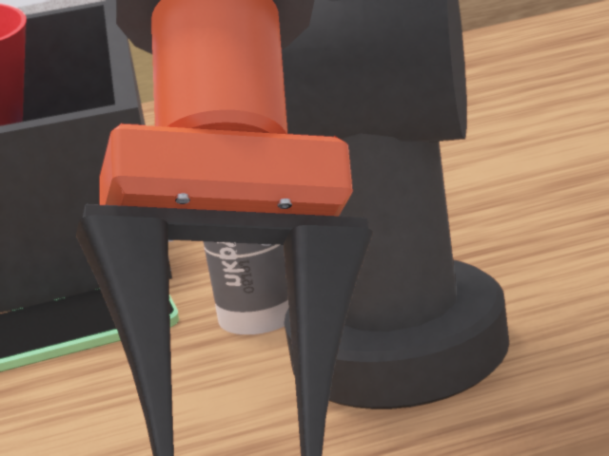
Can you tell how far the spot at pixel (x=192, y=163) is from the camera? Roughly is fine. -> approximately 482 millimetres
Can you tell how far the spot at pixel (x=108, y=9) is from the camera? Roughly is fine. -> approximately 1173 millimetres
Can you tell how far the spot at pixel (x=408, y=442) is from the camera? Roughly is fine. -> approximately 749 millimetres
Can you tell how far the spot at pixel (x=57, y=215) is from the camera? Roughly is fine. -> approximately 946 millimetres
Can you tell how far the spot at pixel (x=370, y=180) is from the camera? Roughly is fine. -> approximately 753 millimetres
